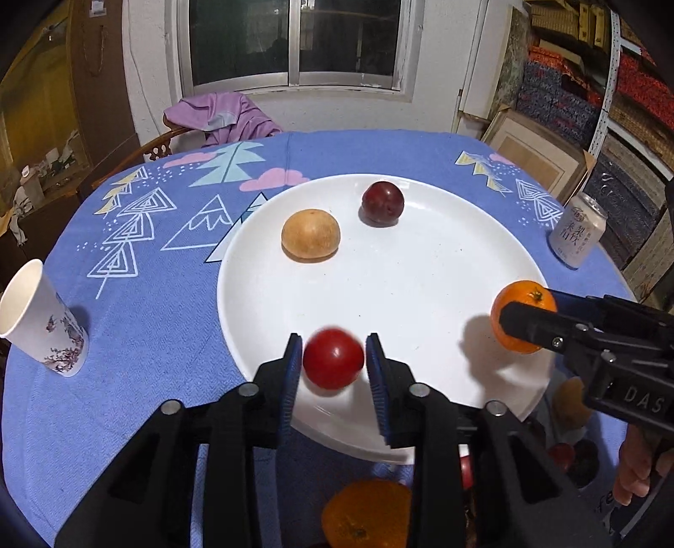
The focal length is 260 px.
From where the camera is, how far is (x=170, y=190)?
0.290 m

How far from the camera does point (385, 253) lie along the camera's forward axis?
22.0cm

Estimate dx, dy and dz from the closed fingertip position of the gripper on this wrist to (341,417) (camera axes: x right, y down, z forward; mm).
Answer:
(5, 38, -10)

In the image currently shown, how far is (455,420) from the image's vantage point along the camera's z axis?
2.43 inches

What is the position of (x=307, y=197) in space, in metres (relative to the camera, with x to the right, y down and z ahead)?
(-0.024, -0.075, 0.232)

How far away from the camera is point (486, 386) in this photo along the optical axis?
0.458 ft

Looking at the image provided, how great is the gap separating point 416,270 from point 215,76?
1372 millimetres

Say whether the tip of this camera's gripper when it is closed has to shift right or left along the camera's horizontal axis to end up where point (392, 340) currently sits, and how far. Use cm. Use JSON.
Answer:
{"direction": "right", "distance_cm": 4.0}

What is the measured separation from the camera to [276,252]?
20.4 centimetres

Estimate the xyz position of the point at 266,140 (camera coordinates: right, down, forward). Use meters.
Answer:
(-0.111, -0.228, 0.377)

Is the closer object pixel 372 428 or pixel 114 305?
pixel 372 428

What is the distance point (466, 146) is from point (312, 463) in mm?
576

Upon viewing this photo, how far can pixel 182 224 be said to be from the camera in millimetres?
245

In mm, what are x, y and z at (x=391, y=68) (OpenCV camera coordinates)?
(308, -1092, 1003)

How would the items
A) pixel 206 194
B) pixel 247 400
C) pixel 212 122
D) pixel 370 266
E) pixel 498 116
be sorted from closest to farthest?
pixel 247 400
pixel 370 266
pixel 206 194
pixel 212 122
pixel 498 116

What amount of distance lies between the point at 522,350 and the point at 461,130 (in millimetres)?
1507

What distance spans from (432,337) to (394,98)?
4.292 ft

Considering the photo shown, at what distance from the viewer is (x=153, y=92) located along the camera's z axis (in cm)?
73.6

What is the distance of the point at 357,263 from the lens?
0.688 feet

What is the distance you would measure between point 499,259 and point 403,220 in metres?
0.104

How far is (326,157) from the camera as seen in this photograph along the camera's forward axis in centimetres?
34.4

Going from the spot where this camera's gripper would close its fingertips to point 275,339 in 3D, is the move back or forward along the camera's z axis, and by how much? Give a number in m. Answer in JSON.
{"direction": "forward", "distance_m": 0.024}

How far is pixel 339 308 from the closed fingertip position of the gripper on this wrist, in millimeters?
52

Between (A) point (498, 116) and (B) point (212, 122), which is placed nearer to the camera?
(B) point (212, 122)

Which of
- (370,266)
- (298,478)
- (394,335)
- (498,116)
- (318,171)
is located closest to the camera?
(298,478)

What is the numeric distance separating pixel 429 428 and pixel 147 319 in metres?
0.209
